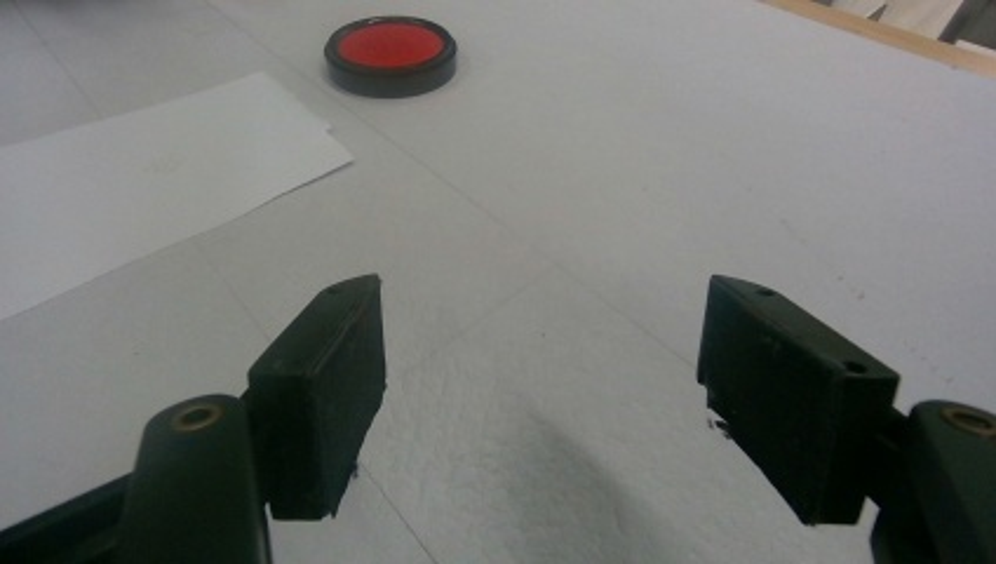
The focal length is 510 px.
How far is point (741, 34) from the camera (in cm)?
32.0
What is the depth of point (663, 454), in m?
0.138
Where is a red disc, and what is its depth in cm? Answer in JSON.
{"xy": [388, 43], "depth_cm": 27.0}
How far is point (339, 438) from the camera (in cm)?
7.5
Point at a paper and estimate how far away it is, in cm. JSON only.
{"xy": [123, 184], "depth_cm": 20.5}
